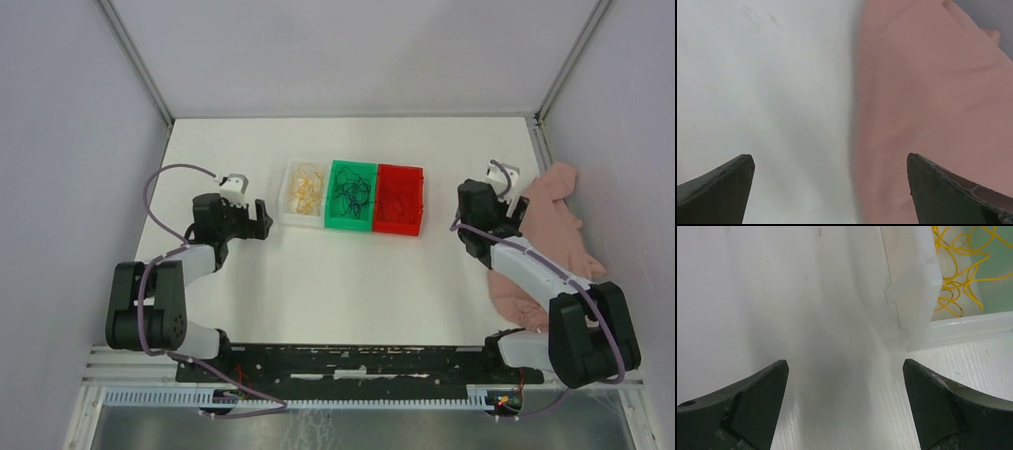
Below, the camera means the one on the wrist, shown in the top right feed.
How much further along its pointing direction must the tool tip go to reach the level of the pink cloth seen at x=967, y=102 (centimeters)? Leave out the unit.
8.4

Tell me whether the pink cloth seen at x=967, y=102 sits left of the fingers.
No.

